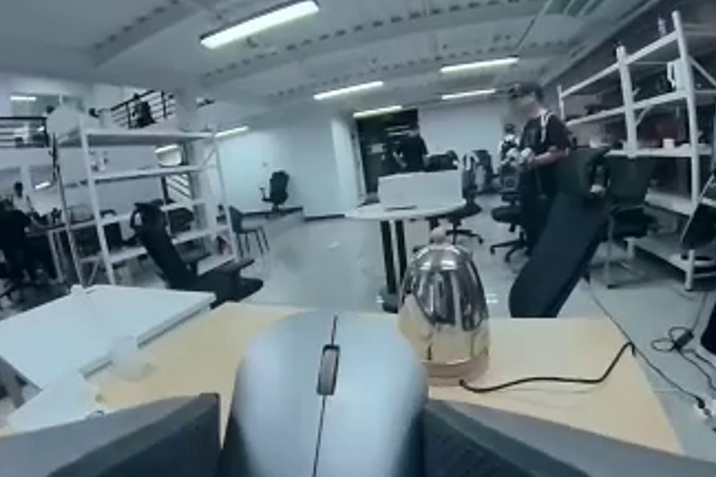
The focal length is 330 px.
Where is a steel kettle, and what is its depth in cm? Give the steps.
Pixel: (443, 319)
Endpoints: (443, 232), (443, 376)
Span in the image = 376 - 232 = 144 px
Actual span: about 22.7 cm
Distance = focal length * actual span / span in the image = 330 * 22.7 / 144 = 52.0 cm
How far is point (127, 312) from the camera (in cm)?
101.2
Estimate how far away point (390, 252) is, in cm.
265.5
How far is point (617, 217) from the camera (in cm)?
211.4
